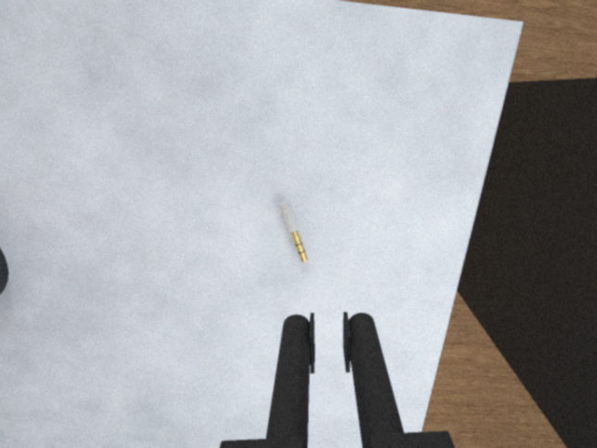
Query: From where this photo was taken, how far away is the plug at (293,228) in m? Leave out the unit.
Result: 0.276
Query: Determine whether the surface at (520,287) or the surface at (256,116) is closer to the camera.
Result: surface at (256,116)
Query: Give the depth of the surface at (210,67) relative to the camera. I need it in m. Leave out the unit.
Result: 0.247
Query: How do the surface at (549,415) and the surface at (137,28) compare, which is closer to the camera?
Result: surface at (137,28)
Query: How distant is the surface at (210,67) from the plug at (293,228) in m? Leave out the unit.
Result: 0.129
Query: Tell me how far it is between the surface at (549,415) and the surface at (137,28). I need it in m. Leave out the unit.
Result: 0.877
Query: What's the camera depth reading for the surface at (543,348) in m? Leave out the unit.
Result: 0.658
